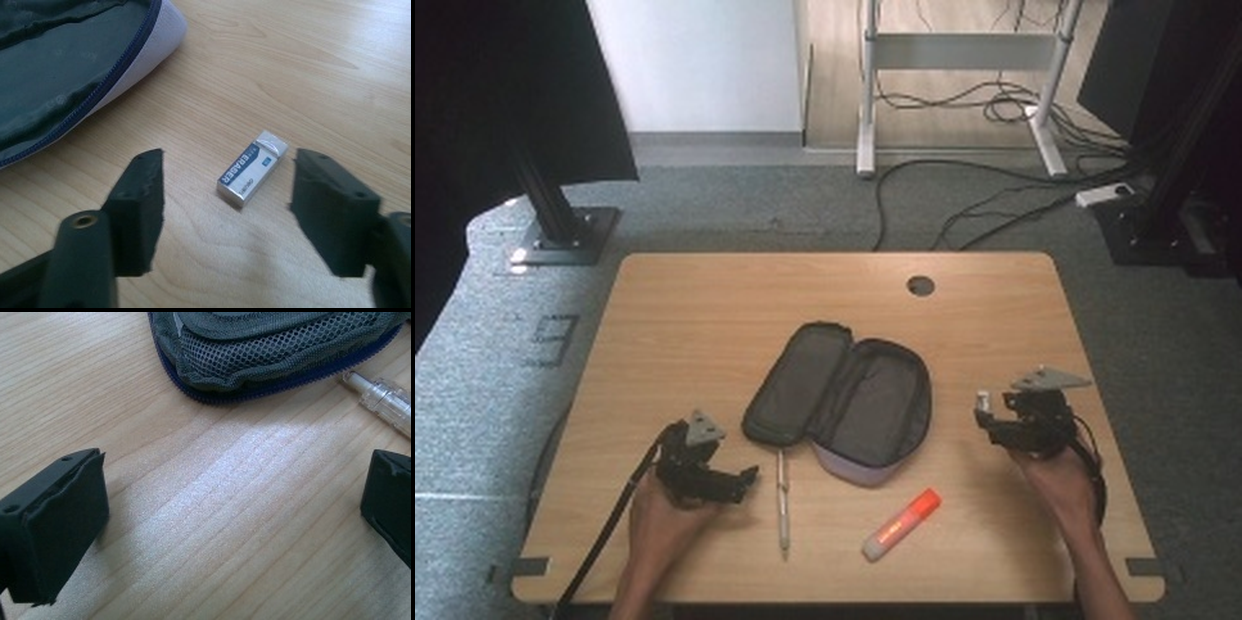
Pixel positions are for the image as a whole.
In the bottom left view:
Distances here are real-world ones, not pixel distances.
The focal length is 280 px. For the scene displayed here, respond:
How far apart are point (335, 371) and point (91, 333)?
11.0 cm

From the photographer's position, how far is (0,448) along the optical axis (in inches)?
4.29

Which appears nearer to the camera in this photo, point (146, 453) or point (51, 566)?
point (51, 566)

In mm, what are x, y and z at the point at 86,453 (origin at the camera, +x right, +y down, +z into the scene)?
(-34, -3, 81)

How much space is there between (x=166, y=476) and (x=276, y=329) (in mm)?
69

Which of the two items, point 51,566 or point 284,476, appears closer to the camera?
point 51,566

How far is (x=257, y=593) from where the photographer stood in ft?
0.284

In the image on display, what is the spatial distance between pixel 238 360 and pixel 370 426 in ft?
0.195

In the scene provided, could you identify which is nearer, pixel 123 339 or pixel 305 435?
pixel 305 435

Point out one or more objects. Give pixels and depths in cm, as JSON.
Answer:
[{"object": "case", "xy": [266, 344], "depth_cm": 10.3}]

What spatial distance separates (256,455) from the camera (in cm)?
10.5

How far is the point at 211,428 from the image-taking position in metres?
0.110

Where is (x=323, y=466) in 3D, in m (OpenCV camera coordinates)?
(0.044, 0.000, 0.103)

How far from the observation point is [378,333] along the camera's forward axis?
95 mm

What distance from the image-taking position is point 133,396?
0.117 m

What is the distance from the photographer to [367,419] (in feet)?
0.363

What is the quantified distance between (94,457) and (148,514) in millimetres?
28

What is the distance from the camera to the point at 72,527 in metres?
0.072
